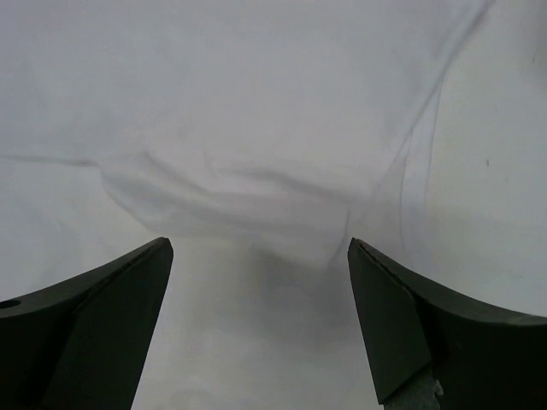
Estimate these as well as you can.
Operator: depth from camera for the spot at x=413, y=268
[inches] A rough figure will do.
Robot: Depth: 9 inches.
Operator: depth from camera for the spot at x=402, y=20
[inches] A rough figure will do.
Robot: Depth: 8 inches.
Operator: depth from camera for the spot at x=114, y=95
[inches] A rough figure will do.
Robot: Depth: 9 inches.
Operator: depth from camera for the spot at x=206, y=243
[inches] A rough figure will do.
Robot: Depth: 10 inches.
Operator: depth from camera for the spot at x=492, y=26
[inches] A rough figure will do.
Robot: Depth: 8 inches.
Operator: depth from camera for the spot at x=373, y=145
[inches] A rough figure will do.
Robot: Depth: 9 inches.
